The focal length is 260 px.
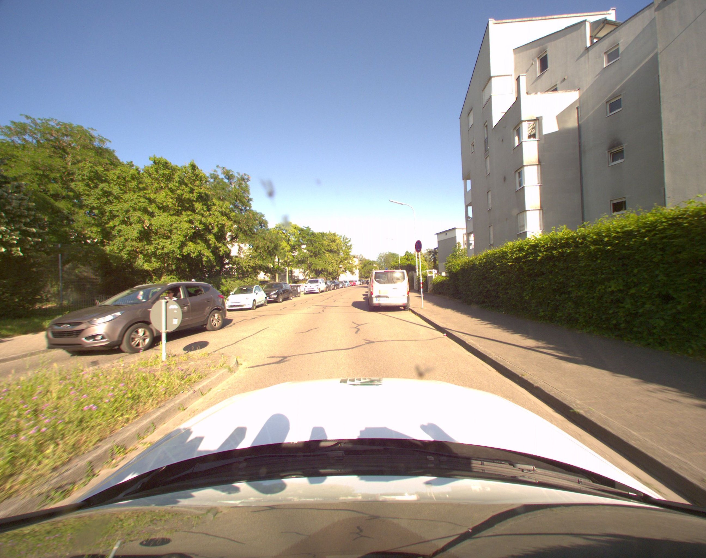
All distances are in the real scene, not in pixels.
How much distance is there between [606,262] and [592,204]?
1352cm

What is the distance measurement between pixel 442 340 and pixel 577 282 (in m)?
3.41

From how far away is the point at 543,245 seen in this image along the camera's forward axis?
776 centimetres

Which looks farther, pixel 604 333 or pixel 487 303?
pixel 487 303

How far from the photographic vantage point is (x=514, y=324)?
7.33 m

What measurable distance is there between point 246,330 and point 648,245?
981 cm

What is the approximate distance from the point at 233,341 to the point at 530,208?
56.7ft

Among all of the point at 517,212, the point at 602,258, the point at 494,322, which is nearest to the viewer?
the point at 602,258

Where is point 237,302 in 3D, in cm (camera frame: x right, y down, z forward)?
(-684, 140, 1498)

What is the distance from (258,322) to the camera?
33.1 ft

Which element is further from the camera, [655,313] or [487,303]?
[487,303]

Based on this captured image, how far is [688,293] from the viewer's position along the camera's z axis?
4.19 m

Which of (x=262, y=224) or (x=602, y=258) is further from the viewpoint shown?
(x=262, y=224)

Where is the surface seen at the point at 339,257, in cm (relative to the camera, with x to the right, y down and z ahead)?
(-539, -597, 7817)

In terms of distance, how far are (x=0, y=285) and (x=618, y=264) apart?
766 inches

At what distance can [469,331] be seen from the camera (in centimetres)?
677

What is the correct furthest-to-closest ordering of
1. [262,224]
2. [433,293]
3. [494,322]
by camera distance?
[262,224]
[433,293]
[494,322]

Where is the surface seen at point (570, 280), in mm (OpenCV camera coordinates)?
(5178, 80, 6441)

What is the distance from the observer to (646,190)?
13.3 meters

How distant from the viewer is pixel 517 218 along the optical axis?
16899mm

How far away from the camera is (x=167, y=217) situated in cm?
1577

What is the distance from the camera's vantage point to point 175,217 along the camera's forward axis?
1565 centimetres

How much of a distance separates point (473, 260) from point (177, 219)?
16647 millimetres
